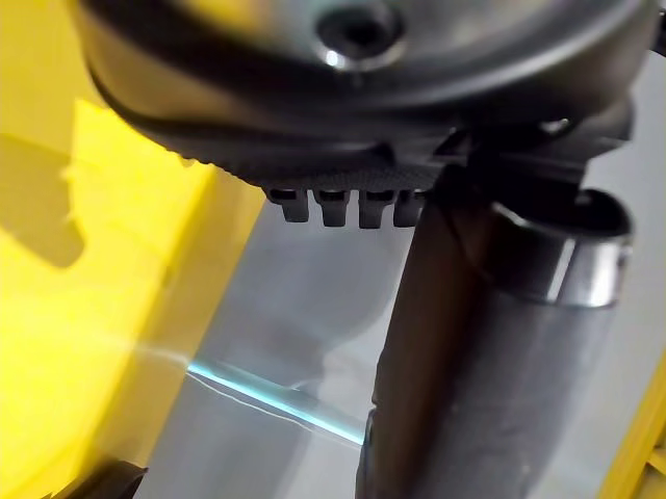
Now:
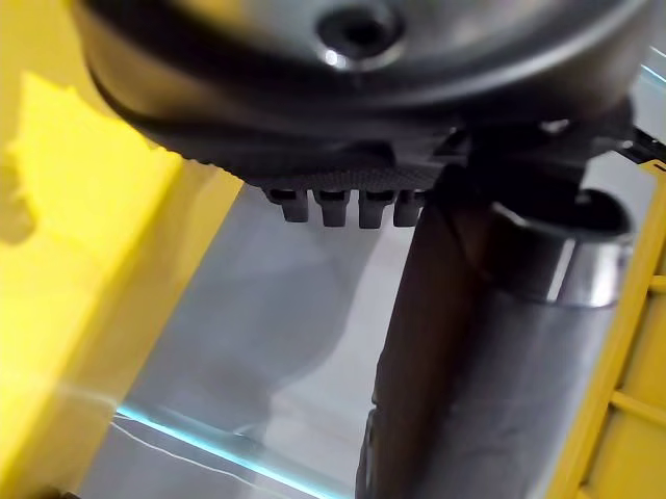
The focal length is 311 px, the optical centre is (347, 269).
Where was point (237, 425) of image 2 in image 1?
[294, 381]
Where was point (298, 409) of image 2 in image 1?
[349, 367]
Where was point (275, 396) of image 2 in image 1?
[327, 355]
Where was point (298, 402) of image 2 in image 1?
[349, 361]
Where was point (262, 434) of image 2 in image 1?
[317, 389]
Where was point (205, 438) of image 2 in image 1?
[266, 391]
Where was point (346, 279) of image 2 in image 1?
[393, 240]
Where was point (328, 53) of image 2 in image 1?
moved
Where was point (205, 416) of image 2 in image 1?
[264, 372]
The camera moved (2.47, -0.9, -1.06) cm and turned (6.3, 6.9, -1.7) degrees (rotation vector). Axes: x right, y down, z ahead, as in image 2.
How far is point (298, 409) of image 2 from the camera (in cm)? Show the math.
In image 1: (349, 367)
Lens distortion: small
Without the rotation = (349, 367) rotated by (-6.3, -6.9, 1.7) degrees = (307, 406)
Disparity in x = 307 - 298 = 9 px, too small to triangulate
Estimated depth ≈ 77.8 cm
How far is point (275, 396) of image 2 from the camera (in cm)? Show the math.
In image 1: (327, 355)
Lens distortion: small
Without the rotation = (327, 355) rotated by (-6.3, -6.9, 1.7) degrees = (284, 394)
Disparity in x = 284 - 275 = 9 px, too small to triangulate
Estimated depth ≈ 77.2 cm
